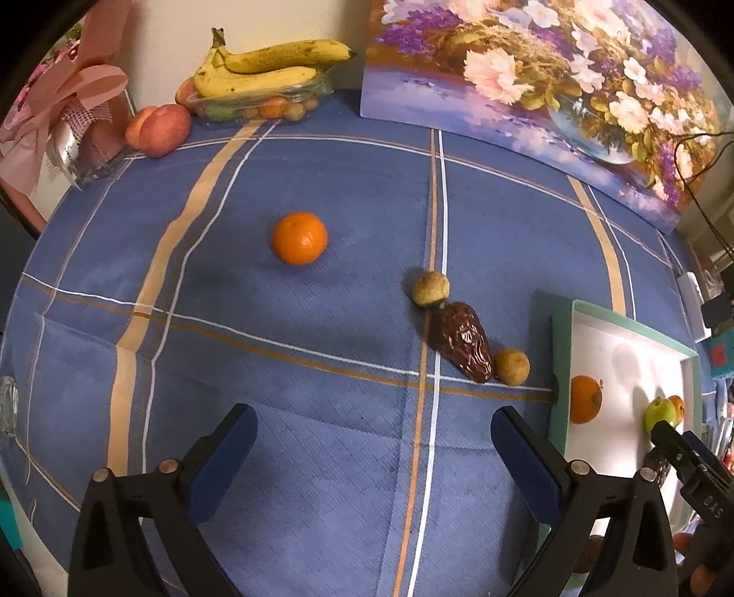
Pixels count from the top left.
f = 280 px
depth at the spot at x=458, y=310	165 mm.
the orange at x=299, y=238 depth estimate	177 mm.
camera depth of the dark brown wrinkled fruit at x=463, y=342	162 mm.
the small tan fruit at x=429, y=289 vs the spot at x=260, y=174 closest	The small tan fruit at x=429, y=289.
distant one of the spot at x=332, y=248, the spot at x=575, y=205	The spot at x=575, y=205.
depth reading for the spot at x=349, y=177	231 mm.
